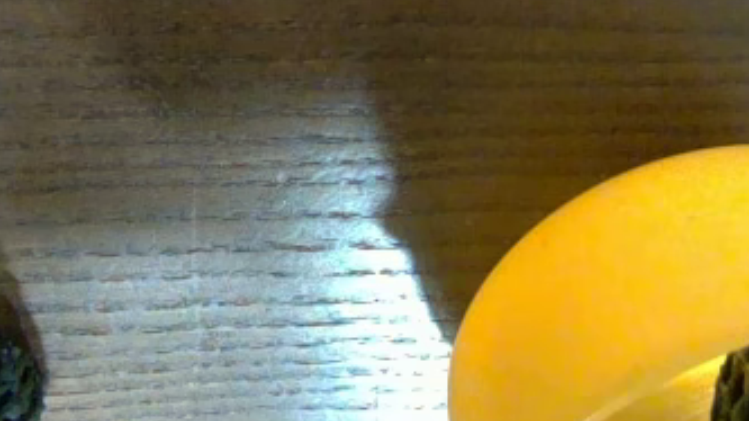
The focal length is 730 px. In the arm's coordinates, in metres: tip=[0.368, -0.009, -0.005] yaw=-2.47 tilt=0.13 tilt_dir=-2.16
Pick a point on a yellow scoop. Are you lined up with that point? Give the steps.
Yellow scoop: at (743, 244)
Spot straight below the gripper: (369, 346)
Gap right in the image ≈ 0.032 m
Gap up in the image ≈ 0.032 m
Image right, in the arm's axes = (cos(yaw), sin(yaw)) = (cos(-2.47), sin(-2.47)) = (-0.783, -0.622)
Image up, in the arm's axes = (-sin(yaw), cos(yaw)) = (0.622, -0.783)
Move = gap right × image right + gap up × image up = 0.032 × (-0.783, -0.622) + 0.032 × (0.622, -0.783) = (-0.005, -0.045) m
New position = tip + move = (0.368, -0.009) + (-0.005, -0.045) = (0.363, -0.054) m
Length of the move = √((-0.005)² + (-0.045)²) = 0.045 m
Lined up (within 0.02 m)? 0.045 ≥ 0.02, so no
